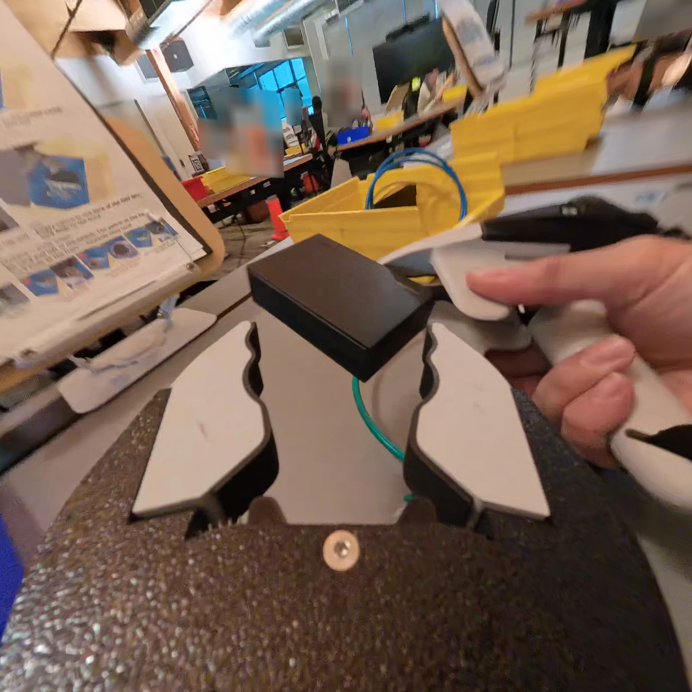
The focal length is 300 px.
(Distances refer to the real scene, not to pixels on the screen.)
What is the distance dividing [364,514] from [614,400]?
5.90 inches

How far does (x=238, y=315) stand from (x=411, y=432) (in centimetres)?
46.2

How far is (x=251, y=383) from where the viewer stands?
0.095 meters

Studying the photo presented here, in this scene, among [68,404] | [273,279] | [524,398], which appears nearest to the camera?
[524,398]

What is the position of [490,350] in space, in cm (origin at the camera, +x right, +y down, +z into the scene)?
(7.9, 0.2, 16.4)

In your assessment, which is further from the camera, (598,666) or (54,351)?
(54,351)

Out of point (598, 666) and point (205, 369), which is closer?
point (598, 666)

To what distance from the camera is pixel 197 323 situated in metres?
0.498

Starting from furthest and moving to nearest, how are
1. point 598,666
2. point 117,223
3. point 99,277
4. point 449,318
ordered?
point 117,223
point 99,277
point 449,318
point 598,666

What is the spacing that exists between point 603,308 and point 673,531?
116 mm

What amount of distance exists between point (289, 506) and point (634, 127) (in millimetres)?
993

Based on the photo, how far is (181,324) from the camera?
51.3cm

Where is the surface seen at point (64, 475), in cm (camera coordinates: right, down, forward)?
(-28.9, 13.3, 30.1)

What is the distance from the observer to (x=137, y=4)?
14.607 feet

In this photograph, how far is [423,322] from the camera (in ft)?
0.470

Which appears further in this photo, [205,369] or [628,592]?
[205,369]

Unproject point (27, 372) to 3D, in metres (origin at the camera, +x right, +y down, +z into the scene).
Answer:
(-0.331, 0.027, 0.305)

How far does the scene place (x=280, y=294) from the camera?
140mm

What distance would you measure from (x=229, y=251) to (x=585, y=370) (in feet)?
13.667

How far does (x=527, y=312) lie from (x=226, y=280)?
614 millimetres

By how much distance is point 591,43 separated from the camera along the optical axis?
1888 mm

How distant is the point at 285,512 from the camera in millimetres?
208

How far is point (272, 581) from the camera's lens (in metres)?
0.045
